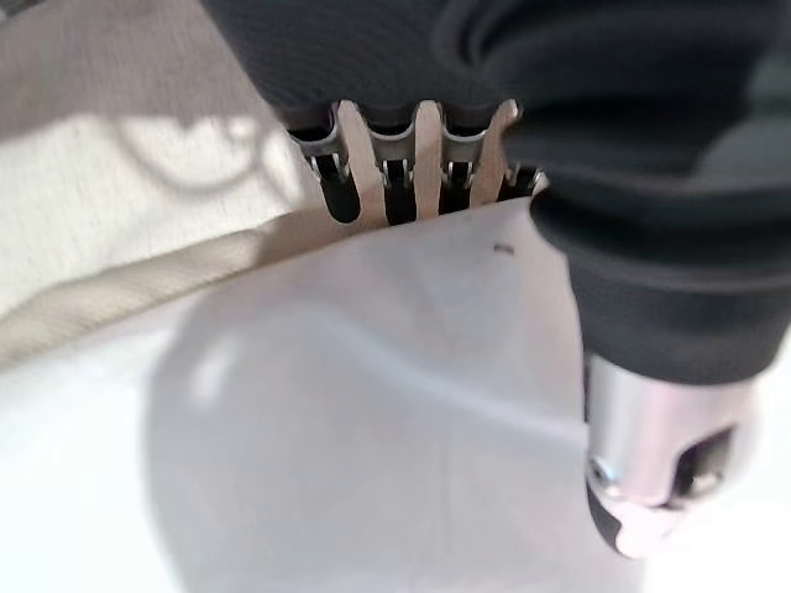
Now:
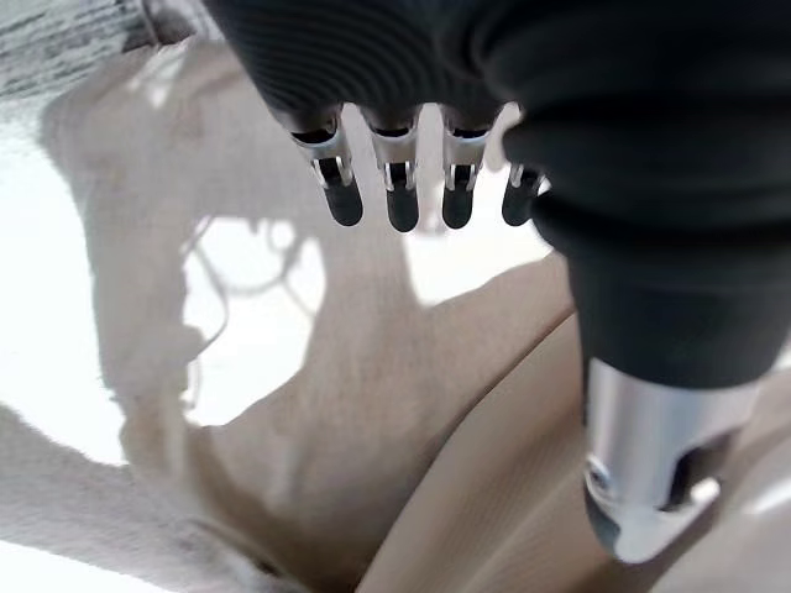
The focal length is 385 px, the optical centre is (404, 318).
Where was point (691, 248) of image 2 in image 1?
on the gripper
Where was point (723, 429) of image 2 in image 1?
on the gripper
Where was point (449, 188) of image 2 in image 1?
on the gripper
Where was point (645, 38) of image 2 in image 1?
on the gripper
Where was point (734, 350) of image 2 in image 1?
on the gripper
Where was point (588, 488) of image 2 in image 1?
on the gripper
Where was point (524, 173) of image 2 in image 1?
on the gripper
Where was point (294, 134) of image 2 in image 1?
on the gripper
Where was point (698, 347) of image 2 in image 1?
on the gripper
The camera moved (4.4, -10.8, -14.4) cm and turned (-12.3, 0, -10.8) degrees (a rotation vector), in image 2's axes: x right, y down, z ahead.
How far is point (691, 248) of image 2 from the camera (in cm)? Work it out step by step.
Same point in image 1: it moves with the camera, so can't triangulate
Estimated depth ~ 5.5 cm
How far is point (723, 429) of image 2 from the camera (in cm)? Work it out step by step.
Same point in image 1: it moves with the camera, so can't triangulate
Estimated depth ~ 7.0 cm
